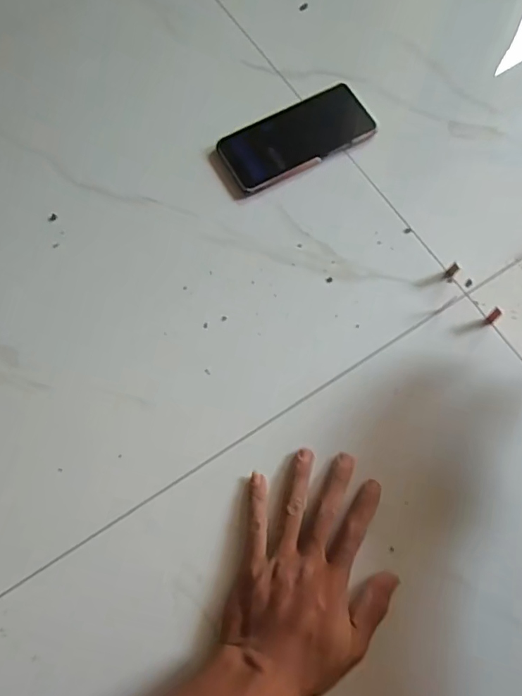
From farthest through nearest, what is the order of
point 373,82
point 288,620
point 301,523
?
point 373,82, point 301,523, point 288,620

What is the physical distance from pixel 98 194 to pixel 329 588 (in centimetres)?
44.8

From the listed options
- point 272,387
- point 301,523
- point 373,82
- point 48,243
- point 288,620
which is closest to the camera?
point 288,620

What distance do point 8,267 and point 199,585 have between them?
1.198ft

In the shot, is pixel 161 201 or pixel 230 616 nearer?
pixel 230 616

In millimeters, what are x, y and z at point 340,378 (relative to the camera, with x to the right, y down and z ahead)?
(76, 29, 472)

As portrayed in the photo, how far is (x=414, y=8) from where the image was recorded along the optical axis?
1.546 m

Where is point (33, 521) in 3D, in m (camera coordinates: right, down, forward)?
(-0.208, 0.158, 0.449)

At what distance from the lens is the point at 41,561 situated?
43.8 centimetres

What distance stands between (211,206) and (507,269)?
0.315m

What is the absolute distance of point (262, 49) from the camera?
1.939 ft

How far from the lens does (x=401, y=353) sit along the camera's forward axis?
18.79 inches

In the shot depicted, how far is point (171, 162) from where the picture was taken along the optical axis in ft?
1.776

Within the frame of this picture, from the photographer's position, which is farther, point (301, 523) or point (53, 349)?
point (53, 349)

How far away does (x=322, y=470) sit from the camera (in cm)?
45.1

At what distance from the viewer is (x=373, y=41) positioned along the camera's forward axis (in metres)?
0.603

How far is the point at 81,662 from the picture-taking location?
15.99 inches

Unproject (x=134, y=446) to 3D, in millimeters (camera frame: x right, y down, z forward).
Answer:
(-118, 92, 459)

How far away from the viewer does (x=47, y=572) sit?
1.427ft

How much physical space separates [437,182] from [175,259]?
1.058 feet

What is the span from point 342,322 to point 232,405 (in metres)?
0.136

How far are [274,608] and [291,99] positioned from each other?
518mm
